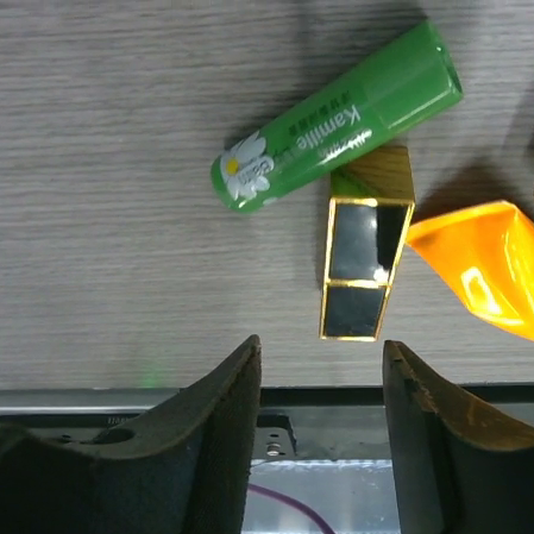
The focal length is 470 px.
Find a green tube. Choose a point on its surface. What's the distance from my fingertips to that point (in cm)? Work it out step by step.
Where the fingertips would meet: pixel (326, 345), depth ≈ 14.9 cm
Green tube: pixel (404, 83), depth ≈ 10.1 cm
Forward = object depth − fingertip depth = 10.1 − 14.9 = -4.8 cm
Right of the fingertips ≈ 1.8 cm
Down from the fingertips ≈ -6.3 cm
Total distance = √(forward² + right² + down²) = √((-4.8)² + 1.8² + (-6.3)²) = 8.1 cm
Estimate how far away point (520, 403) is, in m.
0.288
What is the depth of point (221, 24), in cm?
10.6
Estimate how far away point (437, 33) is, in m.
0.103
